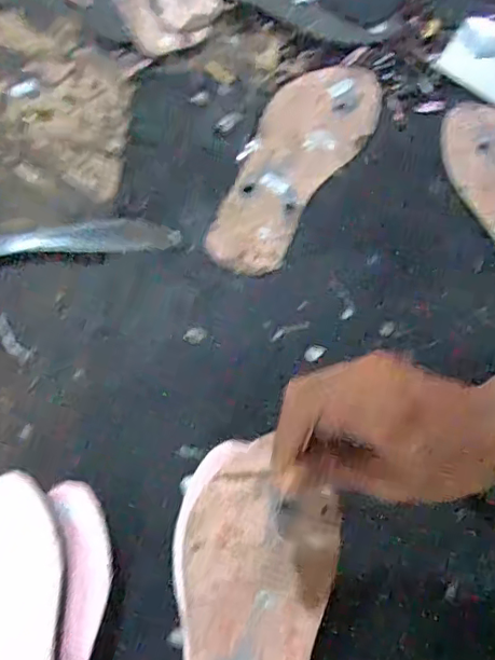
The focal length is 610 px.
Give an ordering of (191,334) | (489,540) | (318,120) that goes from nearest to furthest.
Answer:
1. (489,540)
2. (191,334)
3. (318,120)

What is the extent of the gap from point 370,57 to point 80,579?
0.535 metres

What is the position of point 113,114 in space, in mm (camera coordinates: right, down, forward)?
(-122, -196, 582)

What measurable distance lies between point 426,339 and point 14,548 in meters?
0.368

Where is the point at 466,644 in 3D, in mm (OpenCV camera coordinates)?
(122, 176, 330)

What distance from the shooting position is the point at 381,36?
616mm

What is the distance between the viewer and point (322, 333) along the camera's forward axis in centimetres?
52.4

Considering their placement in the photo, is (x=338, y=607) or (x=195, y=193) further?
(x=195, y=193)

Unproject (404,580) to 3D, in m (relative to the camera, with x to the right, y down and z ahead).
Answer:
(0.093, 0.148, 0.352)

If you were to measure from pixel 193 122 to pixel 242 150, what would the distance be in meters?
0.053

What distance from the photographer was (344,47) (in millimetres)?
612

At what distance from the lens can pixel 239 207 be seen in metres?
0.550

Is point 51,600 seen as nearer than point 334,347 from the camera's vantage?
Yes

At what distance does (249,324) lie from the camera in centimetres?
52.6

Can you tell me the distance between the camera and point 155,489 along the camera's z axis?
496 mm

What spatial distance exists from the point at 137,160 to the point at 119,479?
0.282 m

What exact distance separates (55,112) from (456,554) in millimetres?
506

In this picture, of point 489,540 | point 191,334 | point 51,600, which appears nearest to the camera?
point 489,540

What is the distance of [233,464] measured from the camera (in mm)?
385

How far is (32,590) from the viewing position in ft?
1.459

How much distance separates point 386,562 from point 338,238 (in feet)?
0.943

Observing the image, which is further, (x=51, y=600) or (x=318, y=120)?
(x=318, y=120)

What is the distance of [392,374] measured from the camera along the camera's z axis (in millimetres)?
343
